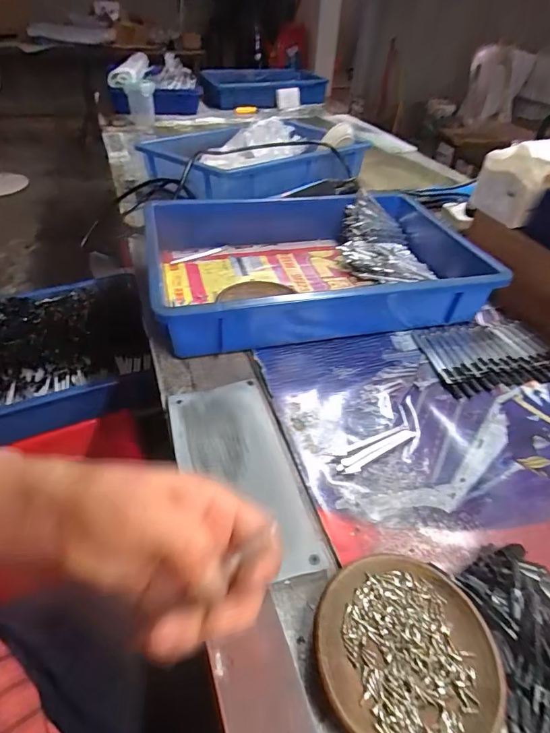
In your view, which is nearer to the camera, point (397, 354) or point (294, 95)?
point (397, 354)

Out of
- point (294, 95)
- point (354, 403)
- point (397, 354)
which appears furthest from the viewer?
point (294, 95)

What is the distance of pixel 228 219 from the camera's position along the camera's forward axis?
2.063 feet

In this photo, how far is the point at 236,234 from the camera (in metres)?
0.655

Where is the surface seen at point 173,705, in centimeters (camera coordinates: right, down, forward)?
(-9.0, 30.1, 35.7)

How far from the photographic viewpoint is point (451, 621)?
27.4 centimetres

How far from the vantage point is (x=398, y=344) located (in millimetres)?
506

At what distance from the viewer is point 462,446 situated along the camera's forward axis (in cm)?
39.4

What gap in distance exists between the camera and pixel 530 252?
0.511 metres

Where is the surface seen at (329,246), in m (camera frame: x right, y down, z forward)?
(0.090, -0.199, 0.667)

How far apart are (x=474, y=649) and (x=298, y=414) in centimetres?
22.7

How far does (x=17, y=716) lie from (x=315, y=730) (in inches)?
8.18

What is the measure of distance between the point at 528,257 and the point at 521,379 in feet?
0.550

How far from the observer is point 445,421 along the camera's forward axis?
0.418 m

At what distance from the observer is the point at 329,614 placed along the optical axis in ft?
0.874

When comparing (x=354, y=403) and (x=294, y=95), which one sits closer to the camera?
(x=354, y=403)

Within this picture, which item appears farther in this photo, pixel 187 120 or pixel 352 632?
pixel 187 120

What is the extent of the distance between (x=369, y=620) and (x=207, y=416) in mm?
215

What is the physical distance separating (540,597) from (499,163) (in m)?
0.500

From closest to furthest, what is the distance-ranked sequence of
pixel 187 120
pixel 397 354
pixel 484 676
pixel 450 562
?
pixel 484 676 < pixel 450 562 < pixel 397 354 < pixel 187 120

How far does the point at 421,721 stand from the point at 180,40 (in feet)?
9.048

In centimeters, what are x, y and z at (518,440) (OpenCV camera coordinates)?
(24.4, 7.4, 40.1)

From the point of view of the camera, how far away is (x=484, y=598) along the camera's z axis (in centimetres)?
28.2
